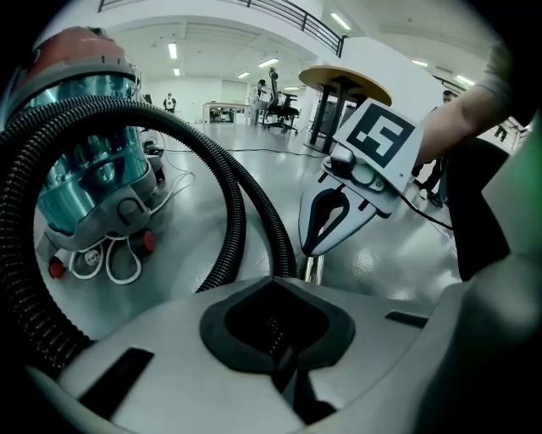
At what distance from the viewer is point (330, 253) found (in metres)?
0.28

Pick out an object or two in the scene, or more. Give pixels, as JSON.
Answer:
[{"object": "ribbed vacuum hose", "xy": [239, 197]}]

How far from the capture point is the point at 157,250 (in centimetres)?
20.5

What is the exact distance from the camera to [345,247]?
0.30 meters

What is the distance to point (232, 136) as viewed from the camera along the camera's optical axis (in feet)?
3.71

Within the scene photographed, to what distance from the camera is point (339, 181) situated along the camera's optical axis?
0.16 metres

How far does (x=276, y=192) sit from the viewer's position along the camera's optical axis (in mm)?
432

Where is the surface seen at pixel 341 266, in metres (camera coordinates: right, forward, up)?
(0.156, 0.252, -0.115)

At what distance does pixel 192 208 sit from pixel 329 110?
4068 millimetres

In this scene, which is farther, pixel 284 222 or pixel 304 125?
pixel 304 125

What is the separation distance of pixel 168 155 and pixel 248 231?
28.65 inches

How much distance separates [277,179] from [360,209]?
408mm

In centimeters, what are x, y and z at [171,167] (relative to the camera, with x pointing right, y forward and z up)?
(-45.4, 47.8, 21.6)

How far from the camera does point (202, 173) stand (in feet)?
1.53

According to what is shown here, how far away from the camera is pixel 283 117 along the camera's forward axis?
2066 millimetres

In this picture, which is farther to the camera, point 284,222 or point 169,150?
point 169,150

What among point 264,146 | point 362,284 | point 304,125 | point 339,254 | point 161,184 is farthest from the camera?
point 304,125

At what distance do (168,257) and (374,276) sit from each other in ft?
1.47
